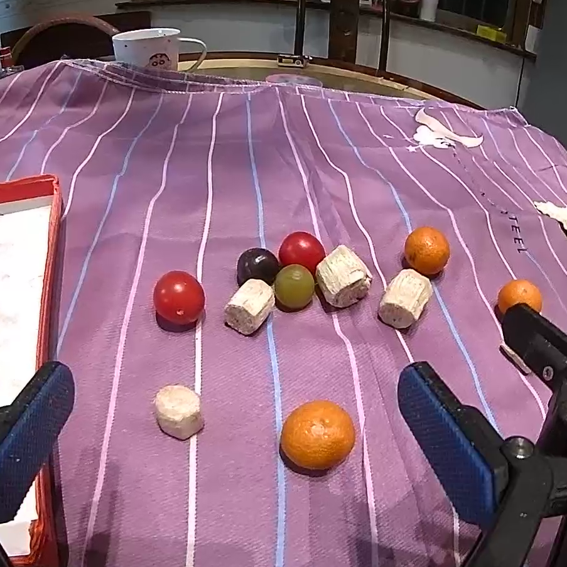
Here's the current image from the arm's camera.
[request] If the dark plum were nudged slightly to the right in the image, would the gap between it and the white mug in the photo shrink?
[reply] no
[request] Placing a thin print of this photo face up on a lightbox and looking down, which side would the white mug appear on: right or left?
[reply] left
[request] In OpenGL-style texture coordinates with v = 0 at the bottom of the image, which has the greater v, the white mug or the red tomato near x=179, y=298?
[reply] the white mug
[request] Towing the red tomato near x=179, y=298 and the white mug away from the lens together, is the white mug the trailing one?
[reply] no
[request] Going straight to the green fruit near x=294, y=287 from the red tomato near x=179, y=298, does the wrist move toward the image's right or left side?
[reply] right
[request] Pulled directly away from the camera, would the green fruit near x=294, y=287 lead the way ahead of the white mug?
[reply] no
